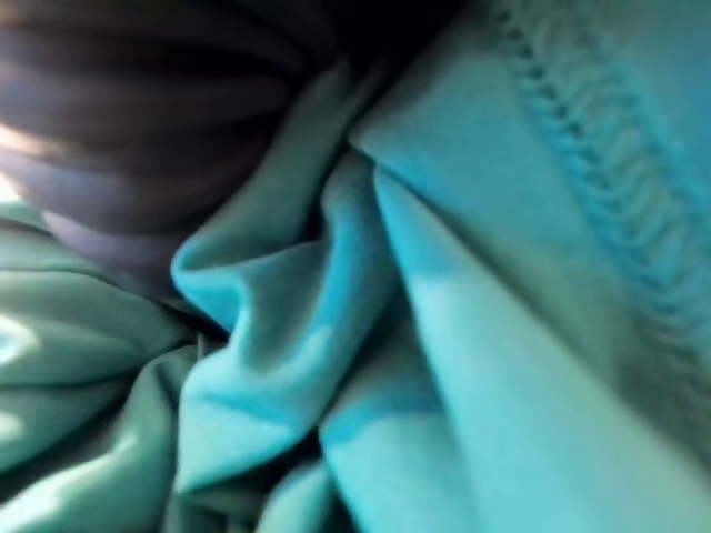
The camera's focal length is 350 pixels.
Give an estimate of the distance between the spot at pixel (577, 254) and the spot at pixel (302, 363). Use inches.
2.0 in or so.
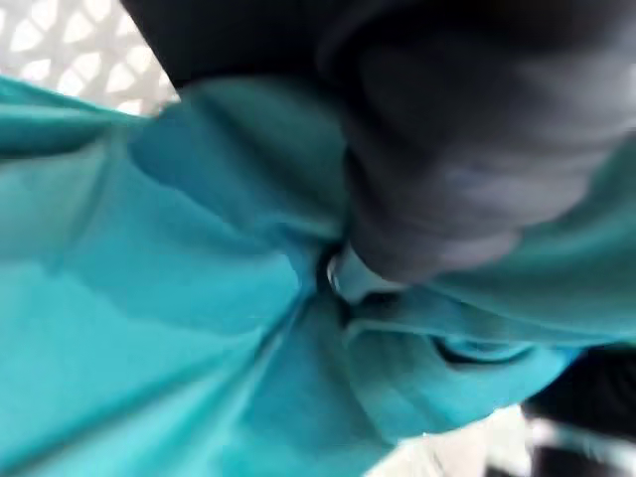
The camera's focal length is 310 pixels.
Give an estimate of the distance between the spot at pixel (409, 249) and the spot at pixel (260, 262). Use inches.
2.6 in or so.
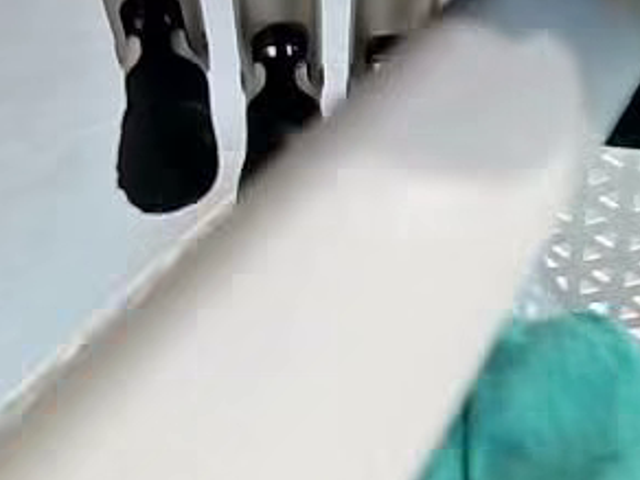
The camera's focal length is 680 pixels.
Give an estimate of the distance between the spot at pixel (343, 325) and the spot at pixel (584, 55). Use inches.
1.5 in or so.
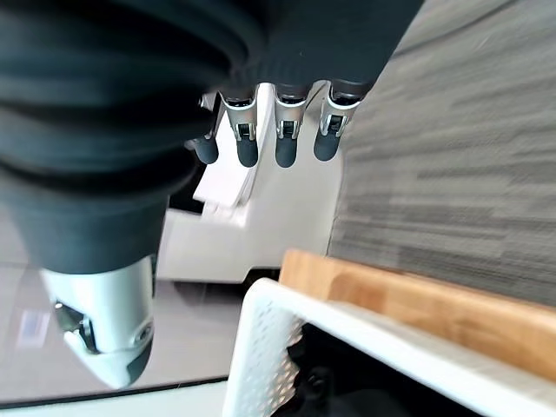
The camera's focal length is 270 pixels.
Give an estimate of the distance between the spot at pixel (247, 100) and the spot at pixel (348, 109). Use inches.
2.1 in or so.
